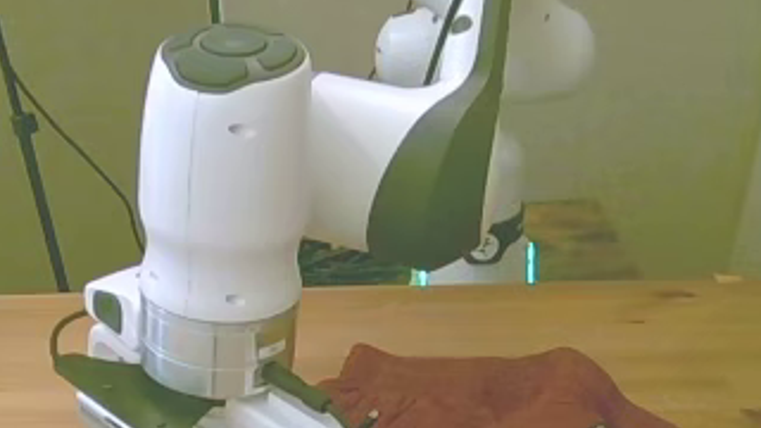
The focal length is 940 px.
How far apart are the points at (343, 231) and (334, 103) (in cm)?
7.0
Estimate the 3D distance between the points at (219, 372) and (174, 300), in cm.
4.5
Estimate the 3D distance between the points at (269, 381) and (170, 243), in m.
0.092
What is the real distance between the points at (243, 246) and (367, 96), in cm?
12.1
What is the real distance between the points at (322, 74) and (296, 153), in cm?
10.2
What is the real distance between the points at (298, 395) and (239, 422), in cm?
4.2
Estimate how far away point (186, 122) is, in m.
0.427
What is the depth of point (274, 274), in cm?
47.8
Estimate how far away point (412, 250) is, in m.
0.512
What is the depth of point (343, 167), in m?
0.501
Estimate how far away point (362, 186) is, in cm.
50.2
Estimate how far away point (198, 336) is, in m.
0.478
